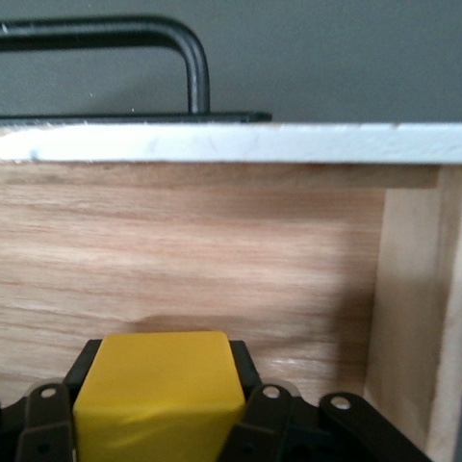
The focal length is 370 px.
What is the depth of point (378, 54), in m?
0.239
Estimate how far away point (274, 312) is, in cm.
16.7
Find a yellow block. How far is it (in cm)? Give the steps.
Position in the image: (160, 397)
Edges: (78, 397), (243, 397)
Span in the image = 243 − 78 = 165 px
True span ≈ 4.8 cm
Distance from the camera = focal length × true span / span in the image = 370 × 4.8 / 165 = 10.8 cm
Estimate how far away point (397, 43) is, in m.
0.237
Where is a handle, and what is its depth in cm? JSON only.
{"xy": [141, 31], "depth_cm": 11.6}
